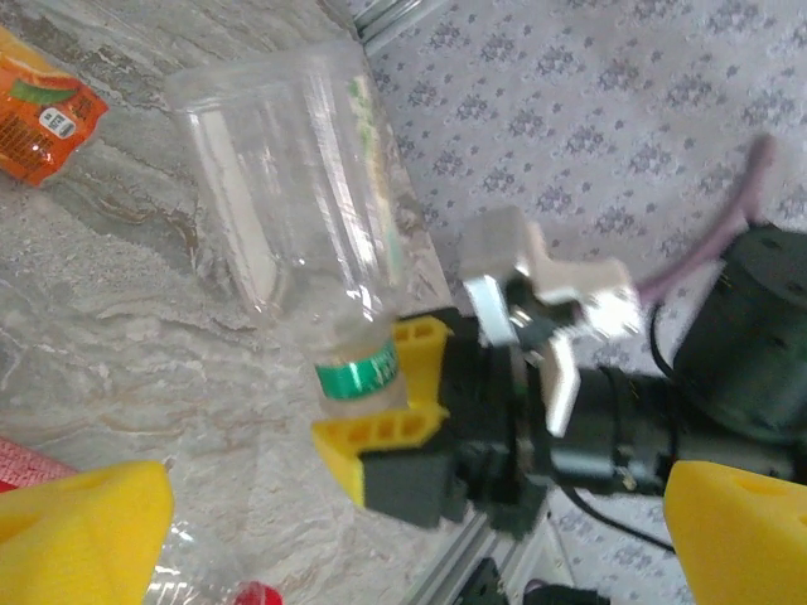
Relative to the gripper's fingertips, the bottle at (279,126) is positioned 4.0 cm to the left, 5.6 cm up and 8.2 cm forward.
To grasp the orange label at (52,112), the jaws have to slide left.
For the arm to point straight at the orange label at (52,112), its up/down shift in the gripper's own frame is 5.2 cm up.
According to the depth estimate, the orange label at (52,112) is 25.3 cm from the camera.
